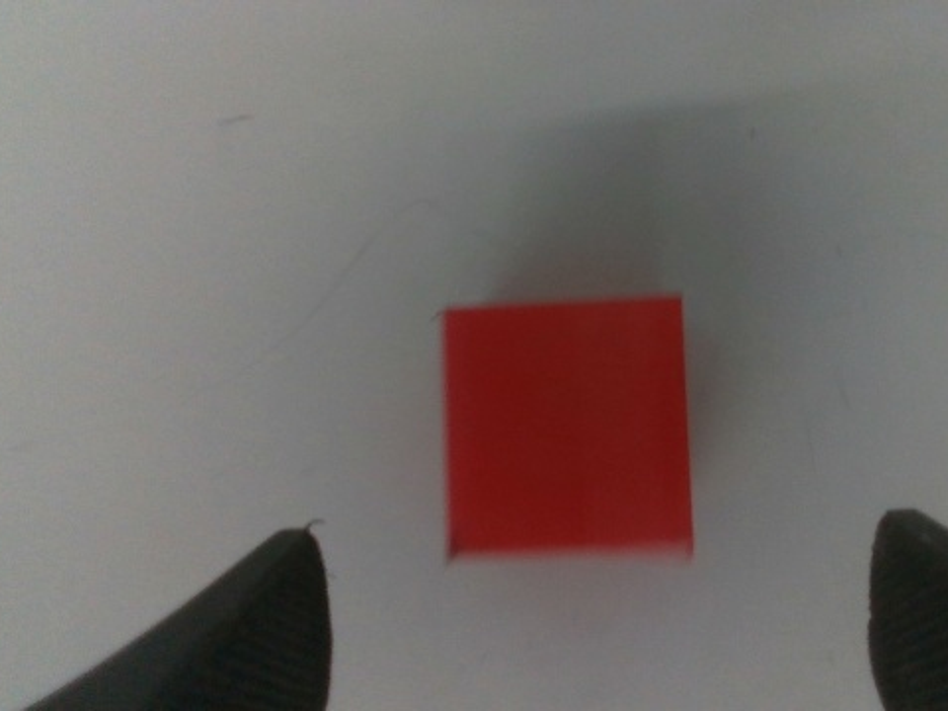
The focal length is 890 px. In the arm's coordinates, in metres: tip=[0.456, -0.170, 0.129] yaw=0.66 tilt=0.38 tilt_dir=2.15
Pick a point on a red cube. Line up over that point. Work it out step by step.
Red cube: pixel (563, 372)
Where the gripper would land: (583, 515)
Gap right in the image ≈ -0.003 m
Gap up in the image ≈ 0.029 m
Image right, in the arm's axes = (cos(yaw), sin(yaw)) = (cos(0.66), sin(0.66)) = (0.790, 0.613)
Image up, in the arm's axes = (-sin(yaw), cos(yaw)) = (-0.613, 0.790)
Move = gap right × image right + gap up × image up = -0.003 × (0.790, 0.613) + 0.029 × (-0.613, 0.790) = (-0.020, 0.021) m
Target = tip + move = (0.456, -0.170) + (-0.020, 0.021) = (0.436, -0.149) m
Length of the move = √((-0.020)² + 0.021²) = 0.029 m
Lined up before moving (within 0.02 m)? 0.029 ≥ 0.02, so no
